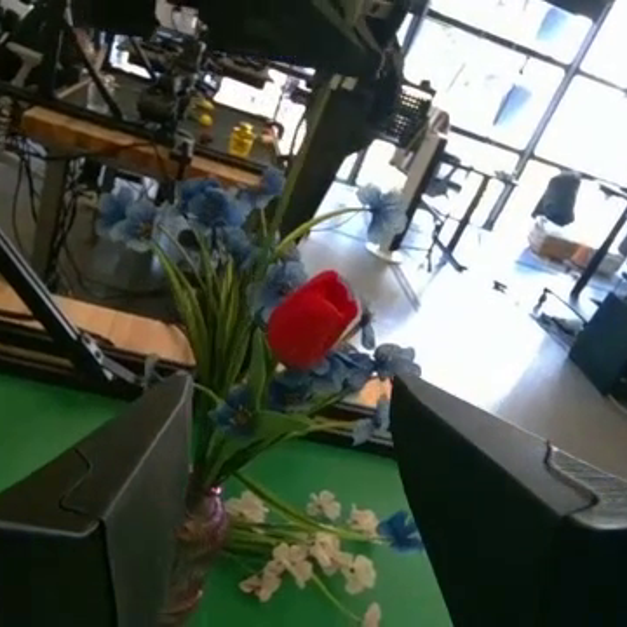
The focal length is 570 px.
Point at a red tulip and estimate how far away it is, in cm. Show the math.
Location: (314, 314)
Edge pixels: (275, 357), (345, 286)
Size in pixels = √((345 − 275)² + (357 − 286)²) = 100 px
True size ≈ 4.5 cm
Distance from the camera = focal length × true size ÷ size in pixels = 570 × 4.5 ÷ 100 = 25.6 cm
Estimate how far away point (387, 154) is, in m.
4.319
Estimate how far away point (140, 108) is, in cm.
156.0
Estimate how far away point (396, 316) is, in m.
3.191
